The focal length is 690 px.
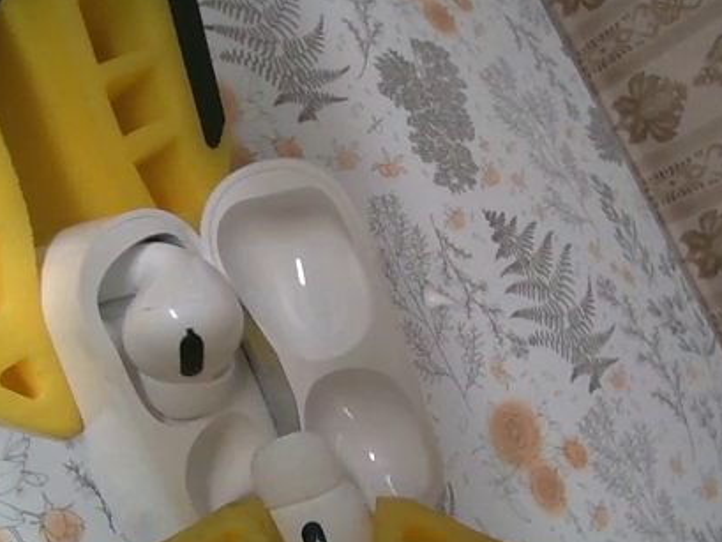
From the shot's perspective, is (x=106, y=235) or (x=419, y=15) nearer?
(x=106, y=235)

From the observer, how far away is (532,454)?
1.542 feet

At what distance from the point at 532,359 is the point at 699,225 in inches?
10.59

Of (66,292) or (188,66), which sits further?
(188,66)

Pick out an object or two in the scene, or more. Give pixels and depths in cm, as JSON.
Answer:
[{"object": "white plastic earbud", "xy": [309, 528], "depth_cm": 8.4}]

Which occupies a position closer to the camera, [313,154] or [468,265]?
[313,154]

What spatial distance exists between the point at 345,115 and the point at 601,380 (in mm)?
275

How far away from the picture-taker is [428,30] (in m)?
0.557

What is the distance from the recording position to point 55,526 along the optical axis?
30.1 cm

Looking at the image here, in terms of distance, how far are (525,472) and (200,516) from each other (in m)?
0.407

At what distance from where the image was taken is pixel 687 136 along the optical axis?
64.3 cm

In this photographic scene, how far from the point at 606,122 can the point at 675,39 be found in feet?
0.290

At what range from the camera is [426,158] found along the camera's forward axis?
1.668 ft

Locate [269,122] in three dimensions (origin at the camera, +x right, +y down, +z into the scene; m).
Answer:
(-0.059, -0.095, 0.441)

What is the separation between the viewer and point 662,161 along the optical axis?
2.182ft

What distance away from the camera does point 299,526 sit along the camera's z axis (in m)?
0.084

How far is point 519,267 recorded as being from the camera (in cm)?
52.3

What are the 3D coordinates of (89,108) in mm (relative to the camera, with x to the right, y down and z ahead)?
(-37, -22, 91)
